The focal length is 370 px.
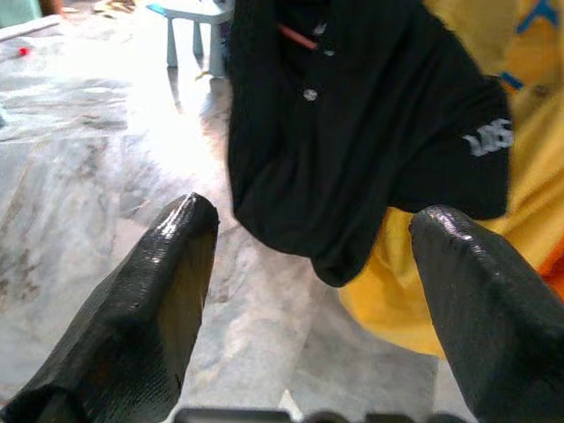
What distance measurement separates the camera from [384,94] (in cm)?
37.0

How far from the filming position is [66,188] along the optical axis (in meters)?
1.158

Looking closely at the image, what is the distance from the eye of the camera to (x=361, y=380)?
82.3 cm

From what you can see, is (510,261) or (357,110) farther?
(357,110)

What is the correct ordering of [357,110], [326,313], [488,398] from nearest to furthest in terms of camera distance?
[488,398]
[357,110]
[326,313]

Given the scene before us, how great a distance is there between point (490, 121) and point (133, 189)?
1.086m

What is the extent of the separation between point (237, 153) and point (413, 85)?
283 millimetres

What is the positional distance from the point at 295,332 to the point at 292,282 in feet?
0.471

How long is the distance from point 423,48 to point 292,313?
721 mm

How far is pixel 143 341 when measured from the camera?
0.059 meters

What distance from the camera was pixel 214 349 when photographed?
837mm

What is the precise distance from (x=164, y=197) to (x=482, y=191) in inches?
39.15

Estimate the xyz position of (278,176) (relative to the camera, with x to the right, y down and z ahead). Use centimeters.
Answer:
(-0.4, -5.0, 52.5)

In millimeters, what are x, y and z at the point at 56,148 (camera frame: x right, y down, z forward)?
(-807, -227, 1303)

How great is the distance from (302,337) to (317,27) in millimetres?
690

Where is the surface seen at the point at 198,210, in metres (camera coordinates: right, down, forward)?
(-0.020, 0.000, 0.089)

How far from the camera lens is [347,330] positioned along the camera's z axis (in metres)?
0.903

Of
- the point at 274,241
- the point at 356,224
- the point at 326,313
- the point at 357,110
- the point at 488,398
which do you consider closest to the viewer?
the point at 488,398

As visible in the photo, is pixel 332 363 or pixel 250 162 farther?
pixel 332 363

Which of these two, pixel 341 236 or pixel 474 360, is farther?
pixel 341 236

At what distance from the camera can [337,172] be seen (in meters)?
0.440

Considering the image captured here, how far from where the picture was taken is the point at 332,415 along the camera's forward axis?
5.5 cm

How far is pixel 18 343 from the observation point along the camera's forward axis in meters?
0.816
